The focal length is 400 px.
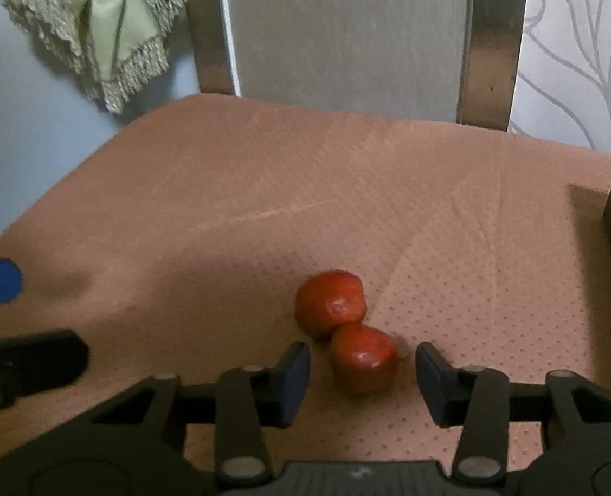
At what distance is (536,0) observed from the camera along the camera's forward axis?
321 millimetres

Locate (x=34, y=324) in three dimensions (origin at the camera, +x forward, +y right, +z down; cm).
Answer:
(21.6, -18.0, 4.8)

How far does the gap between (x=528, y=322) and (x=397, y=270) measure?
0.078m

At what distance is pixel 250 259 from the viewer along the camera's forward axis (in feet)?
0.786

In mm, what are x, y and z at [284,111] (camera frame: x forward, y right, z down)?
(407, -24, -143)

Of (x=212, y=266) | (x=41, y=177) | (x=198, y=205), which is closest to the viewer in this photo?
(x=212, y=266)

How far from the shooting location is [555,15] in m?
0.322

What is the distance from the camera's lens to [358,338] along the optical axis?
16.1 centimetres

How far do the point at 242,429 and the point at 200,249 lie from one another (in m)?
0.195

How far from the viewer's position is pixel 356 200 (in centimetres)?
27.4

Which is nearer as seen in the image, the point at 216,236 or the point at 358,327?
the point at 358,327

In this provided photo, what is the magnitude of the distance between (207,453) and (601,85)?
511 mm

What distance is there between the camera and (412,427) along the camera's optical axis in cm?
15.0

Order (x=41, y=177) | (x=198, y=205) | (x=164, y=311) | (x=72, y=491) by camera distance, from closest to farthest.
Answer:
(x=72, y=491) < (x=164, y=311) < (x=198, y=205) < (x=41, y=177)

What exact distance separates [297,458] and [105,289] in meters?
0.162

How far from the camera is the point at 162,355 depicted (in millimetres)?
193

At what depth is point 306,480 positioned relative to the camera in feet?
0.173

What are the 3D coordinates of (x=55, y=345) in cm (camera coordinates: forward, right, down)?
(10.0, -7.6, 2.8)

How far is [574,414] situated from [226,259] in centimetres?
21.0

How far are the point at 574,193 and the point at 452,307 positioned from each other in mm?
164

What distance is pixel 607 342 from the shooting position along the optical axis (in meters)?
0.161

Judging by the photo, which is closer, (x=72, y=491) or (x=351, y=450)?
(x=72, y=491)

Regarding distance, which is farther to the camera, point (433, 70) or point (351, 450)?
point (433, 70)
